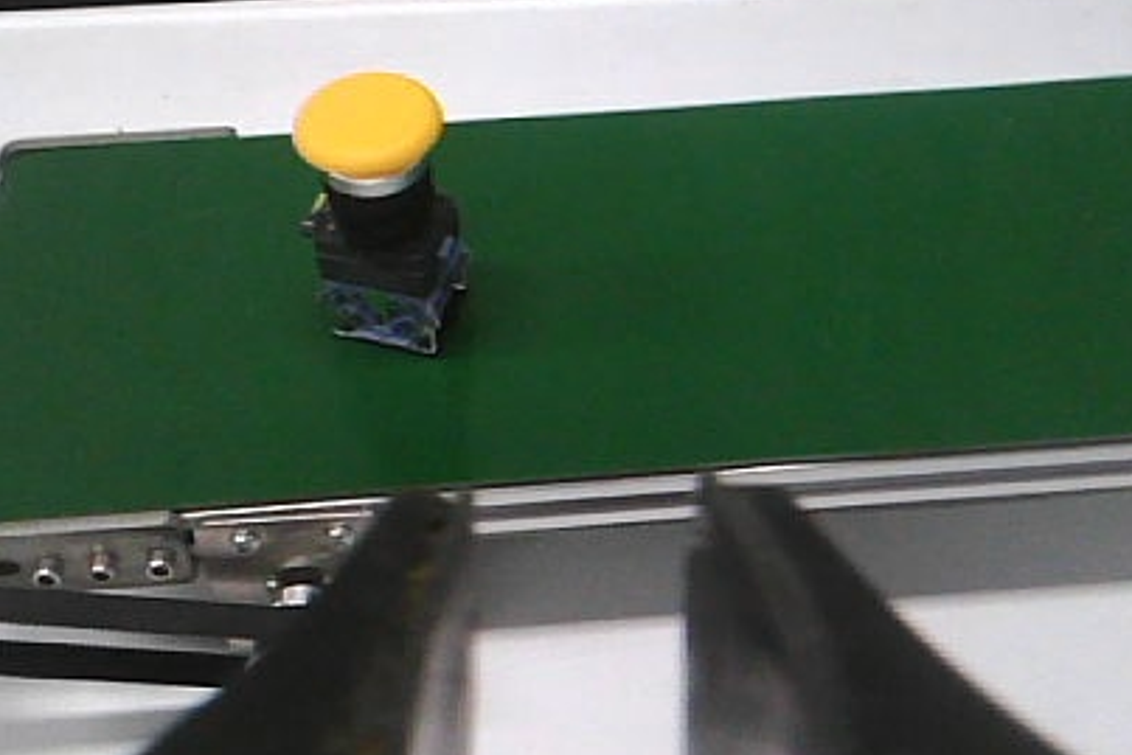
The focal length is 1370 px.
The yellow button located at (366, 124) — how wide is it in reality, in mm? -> Something like 37 mm.
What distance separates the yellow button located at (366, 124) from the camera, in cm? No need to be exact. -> It's roughly 35 cm from the lens.
